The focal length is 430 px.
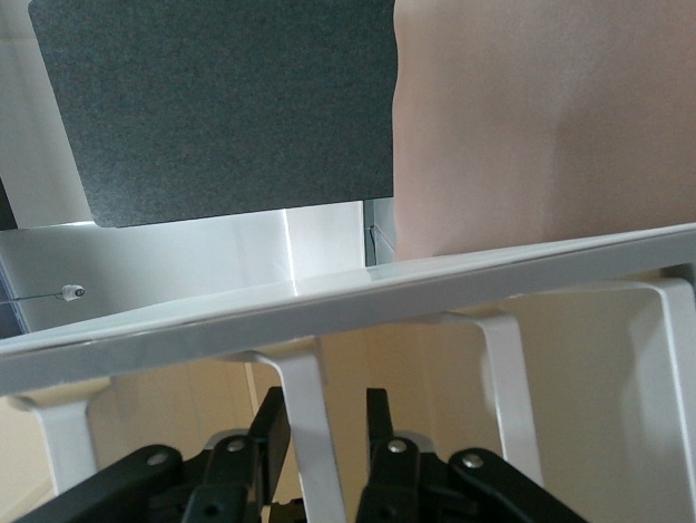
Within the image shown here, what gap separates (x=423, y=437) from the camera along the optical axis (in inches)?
8.99

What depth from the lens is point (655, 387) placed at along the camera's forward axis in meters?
0.162

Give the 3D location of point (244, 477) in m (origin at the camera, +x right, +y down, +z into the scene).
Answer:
(-0.025, 0.051, 0.102)

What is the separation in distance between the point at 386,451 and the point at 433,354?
4.04 inches

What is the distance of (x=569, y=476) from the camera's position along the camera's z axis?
21.7 centimetres

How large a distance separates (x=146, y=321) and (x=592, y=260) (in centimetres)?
14.1

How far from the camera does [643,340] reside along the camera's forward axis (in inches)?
6.45

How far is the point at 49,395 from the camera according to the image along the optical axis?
0.402 ft

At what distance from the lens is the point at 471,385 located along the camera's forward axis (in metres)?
0.165

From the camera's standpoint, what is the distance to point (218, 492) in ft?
0.297

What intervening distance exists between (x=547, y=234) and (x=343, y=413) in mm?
163

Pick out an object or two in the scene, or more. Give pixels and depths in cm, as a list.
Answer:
- thin white handle bar [295, 383]: 13.0 cm

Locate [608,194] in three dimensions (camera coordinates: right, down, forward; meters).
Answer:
(0.129, -0.033, 0.211)

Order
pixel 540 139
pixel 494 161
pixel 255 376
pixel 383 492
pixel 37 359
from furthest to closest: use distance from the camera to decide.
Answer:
pixel 494 161 > pixel 540 139 > pixel 255 376 > pixel 37 359 > pixel 383 492

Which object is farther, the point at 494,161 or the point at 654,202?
the point at 494,161

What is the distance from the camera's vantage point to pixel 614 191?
206mm

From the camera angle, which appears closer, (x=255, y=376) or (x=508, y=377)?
(x=508, y=377)
